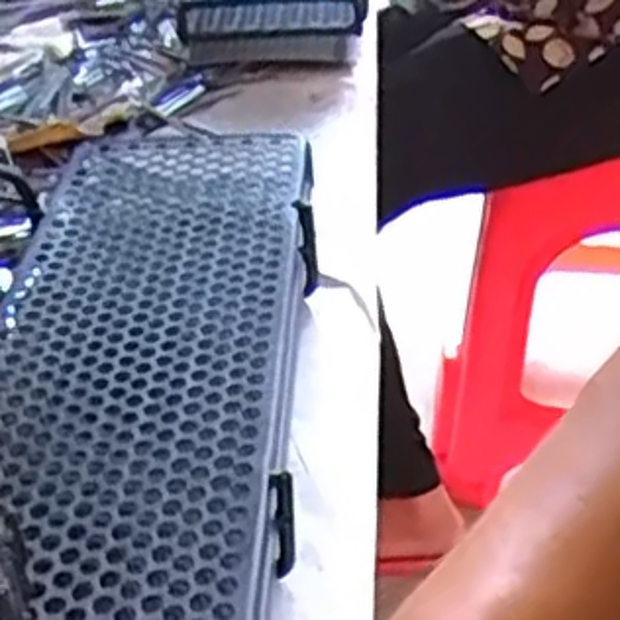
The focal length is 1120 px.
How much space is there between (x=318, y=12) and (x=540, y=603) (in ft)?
2.30

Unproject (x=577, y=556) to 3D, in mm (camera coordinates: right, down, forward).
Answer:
(83, 76, 342)

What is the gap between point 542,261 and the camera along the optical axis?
3.804 ft

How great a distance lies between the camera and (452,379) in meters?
1.38

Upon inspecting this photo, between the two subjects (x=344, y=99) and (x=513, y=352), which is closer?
(x=344, y=99)

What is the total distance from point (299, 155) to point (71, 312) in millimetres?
190

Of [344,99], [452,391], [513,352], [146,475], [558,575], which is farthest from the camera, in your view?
[452,391]

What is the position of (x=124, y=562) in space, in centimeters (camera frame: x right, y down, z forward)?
(-6.9, 9.4, 41.5)

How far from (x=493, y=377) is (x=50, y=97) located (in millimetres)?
600

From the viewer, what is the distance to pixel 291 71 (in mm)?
934

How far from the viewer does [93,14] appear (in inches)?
41.76

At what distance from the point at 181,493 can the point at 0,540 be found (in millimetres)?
70

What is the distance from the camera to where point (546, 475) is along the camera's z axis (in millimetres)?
361

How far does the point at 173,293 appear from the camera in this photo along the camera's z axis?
566 mm

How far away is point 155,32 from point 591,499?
76.1 centimetres

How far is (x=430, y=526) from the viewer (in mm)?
1300

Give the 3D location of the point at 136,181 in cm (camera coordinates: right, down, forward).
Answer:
(-10.2, -7.6, 66.2)

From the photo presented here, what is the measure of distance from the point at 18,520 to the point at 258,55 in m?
0.59

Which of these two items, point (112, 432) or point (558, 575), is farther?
point (112, 432)

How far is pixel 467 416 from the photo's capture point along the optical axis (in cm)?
128.5

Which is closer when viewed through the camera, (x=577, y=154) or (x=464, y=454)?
(x=577, y=154)

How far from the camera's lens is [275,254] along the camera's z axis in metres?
0.59

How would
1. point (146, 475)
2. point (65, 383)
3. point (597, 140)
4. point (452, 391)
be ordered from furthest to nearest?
point (452, 391), point (597, 140), point (65, 383), point (146, 475)
